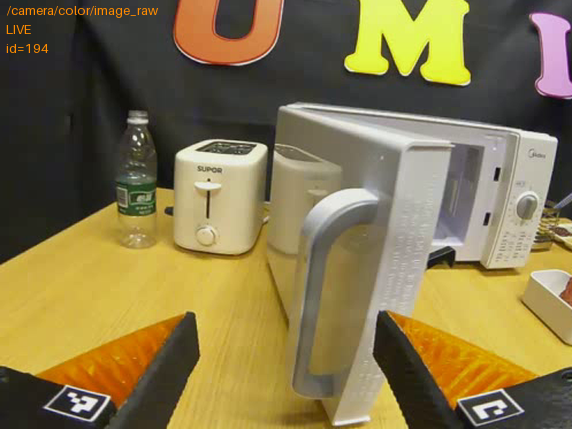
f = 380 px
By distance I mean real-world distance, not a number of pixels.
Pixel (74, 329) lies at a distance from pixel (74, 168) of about 68.4 cm.
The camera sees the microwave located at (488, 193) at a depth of 47.2 cm.
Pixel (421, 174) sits 15.8 cm from the camera.
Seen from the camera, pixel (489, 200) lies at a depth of 47.5 cm.
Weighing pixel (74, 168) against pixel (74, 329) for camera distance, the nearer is pixel (74, 329).
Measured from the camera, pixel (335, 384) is 21.3 cm away.
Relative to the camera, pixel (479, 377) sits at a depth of 9.3 cm.
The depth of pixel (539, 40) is 72.4 cm.
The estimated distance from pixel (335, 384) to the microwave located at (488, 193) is 39.7 cm.
